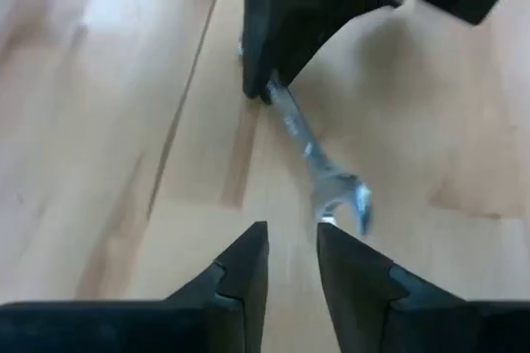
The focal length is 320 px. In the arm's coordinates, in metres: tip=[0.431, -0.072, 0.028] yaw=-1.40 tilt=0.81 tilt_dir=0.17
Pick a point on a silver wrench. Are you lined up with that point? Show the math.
Silver wrench: pixel (325, 165)
Going straight down, the gripper lands at: (288, 258)
Offset right in the picture ≈ 0.019 m
Offset up in the picture ≈ 0.044 m
Picture right, in the arm's axes = (cos(yaw), sin(yaw)) = (cos(-1.40), sin(-1.40)) = (0.170, -0.985)
Picture up, in the arm's axes = (-sin(yaw), cos(yaw)) = (0.985, 0.170)
Move = offset right * picture right + offset up * picture up = 0.019 * (0.170, -0.985) + 0.044 * (0.985, 0.170) = (0.047, -0.011) m
Target = tip + move = (0.431, -0.072) + (0.047, -0.011) = (0.478, -0.083) m
Length of the move = sqrt(0.047^2 + (-0.011)^2) = 0.048 m
Lined up (within 0.02 m)? 0.048 >= 0.02, so no
